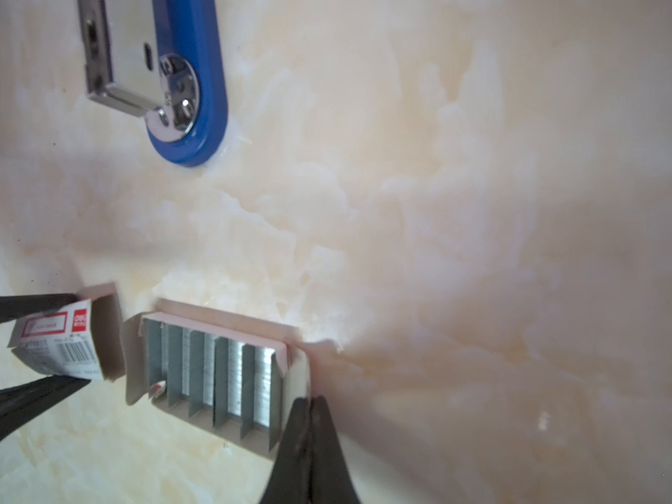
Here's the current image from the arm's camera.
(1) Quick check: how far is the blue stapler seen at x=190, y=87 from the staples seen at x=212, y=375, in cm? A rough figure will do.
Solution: roughly 10 centimeters
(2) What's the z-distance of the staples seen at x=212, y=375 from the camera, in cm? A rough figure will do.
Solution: roughly 11 centimeters
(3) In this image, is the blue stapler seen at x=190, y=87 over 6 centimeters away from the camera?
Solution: yes
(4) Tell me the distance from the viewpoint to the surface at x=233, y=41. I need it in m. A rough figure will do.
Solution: roughly 0.10 meters
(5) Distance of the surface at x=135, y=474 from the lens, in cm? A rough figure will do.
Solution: roughly 14 centimeters
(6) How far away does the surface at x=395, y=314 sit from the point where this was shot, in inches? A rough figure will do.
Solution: roughly 4 inches
